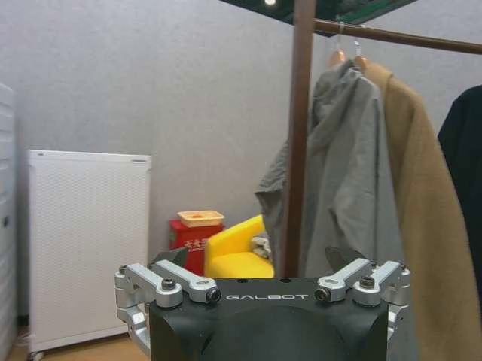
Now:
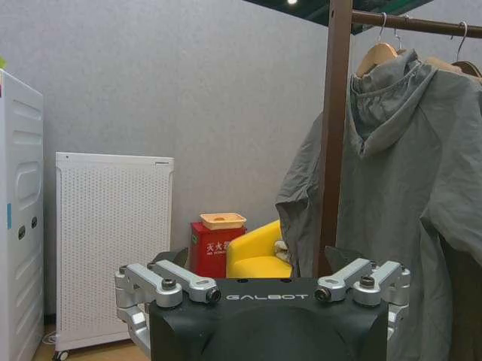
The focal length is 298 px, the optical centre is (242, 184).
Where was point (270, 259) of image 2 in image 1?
[248, 255]
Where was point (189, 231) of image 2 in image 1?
[167, 228]
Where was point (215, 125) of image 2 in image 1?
[192, 124]
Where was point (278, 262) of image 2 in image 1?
[256, 258]
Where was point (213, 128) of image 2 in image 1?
[191, 126]
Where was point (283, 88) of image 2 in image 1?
[260, 88]
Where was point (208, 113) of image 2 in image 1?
[186, 111]
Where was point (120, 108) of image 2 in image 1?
[95, 106]
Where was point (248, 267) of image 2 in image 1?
[226, 263]
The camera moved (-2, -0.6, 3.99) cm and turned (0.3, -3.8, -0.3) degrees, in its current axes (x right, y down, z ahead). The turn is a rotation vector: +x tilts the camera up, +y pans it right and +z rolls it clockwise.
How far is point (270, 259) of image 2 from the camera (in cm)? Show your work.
Match in image 1: (248, 255)
Lens distortion: small
Without the rotation = (248, 255) rotated by (-0.3, 3.8, 0.3) degrees = (267, 257)
Disparity in x = 267 - 270 = -3 px, too small to triangulate
Depth: about 194.7 cm
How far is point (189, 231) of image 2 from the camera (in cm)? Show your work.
Match in image 1: (167, 228)
Lens distortion: small
Without the rotation = (167, 228) rotated by (-0.3, 3.8, 0.3) degrees = (187, 229)
Disparity in x = 187 - 189 = -2 px, too small to triangulate
Depth: about 212.2 cm
